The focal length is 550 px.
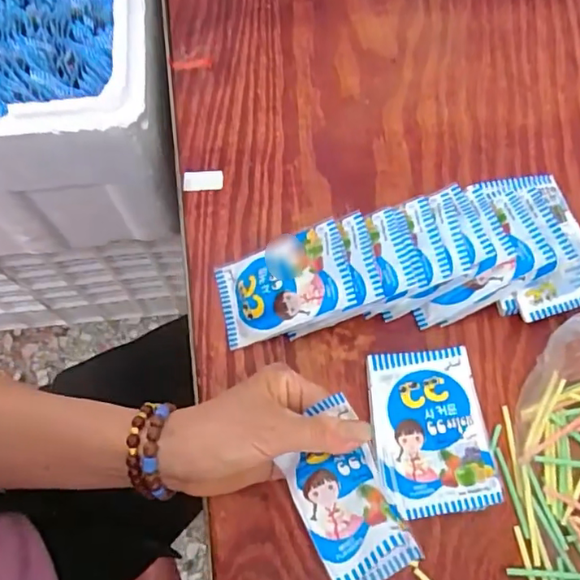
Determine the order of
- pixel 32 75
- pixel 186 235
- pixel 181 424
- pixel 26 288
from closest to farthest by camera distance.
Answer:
pixel 181 424
pixel 186 235
pixel 32 75
pixel 26 288

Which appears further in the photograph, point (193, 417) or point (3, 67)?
point (3, 67)

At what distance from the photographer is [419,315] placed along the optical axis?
0.412 m

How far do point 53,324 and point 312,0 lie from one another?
78.0cm

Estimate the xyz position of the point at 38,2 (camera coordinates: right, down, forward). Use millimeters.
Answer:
(-300, -342, 653)

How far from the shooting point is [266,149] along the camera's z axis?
464 millimetres

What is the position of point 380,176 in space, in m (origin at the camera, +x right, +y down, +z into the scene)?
(0.075, -0.094, 0.456)

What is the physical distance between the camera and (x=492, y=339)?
0.410 m

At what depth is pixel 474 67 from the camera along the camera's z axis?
49.0 cm

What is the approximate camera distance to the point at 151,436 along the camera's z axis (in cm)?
32.1

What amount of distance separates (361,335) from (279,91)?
23.1 cm

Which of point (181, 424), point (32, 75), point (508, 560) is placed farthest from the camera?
point (32, 75)

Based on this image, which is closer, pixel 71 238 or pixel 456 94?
pixel 456 94

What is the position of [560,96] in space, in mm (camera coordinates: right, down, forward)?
(237, -170, 479)

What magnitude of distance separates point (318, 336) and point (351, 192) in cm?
12.7

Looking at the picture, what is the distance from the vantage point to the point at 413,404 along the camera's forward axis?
0.381 m

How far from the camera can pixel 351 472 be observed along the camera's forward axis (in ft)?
0.999

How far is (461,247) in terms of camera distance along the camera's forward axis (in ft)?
1.281

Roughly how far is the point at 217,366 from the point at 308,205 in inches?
5.92

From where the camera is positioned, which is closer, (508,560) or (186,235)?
(508,560)

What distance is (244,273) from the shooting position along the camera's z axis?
0.415 meters

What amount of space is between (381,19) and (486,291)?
0.932ft

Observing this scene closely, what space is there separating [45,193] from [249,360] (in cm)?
27.9
